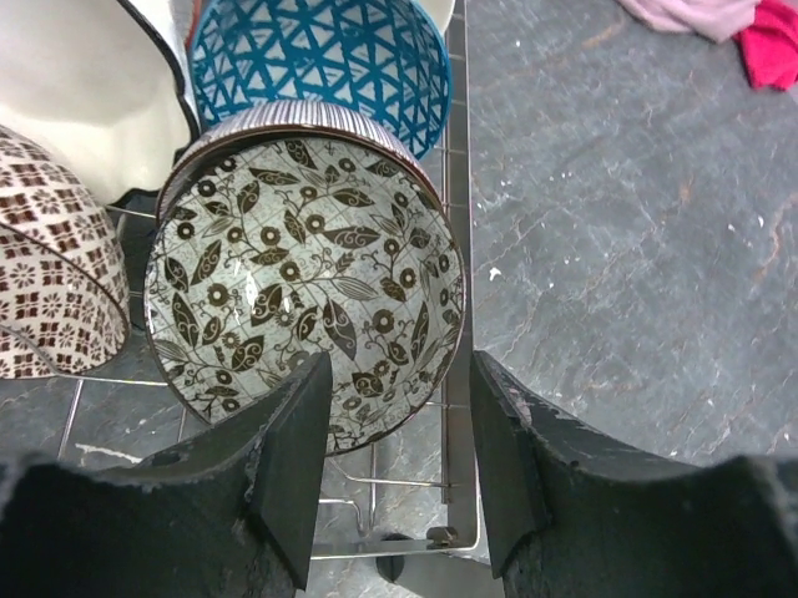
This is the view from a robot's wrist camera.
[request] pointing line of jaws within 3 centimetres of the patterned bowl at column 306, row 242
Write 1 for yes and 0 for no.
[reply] 0
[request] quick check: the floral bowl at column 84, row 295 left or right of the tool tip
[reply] Left
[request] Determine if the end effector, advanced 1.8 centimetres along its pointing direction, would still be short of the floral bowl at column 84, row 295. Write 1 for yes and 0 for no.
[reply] 1
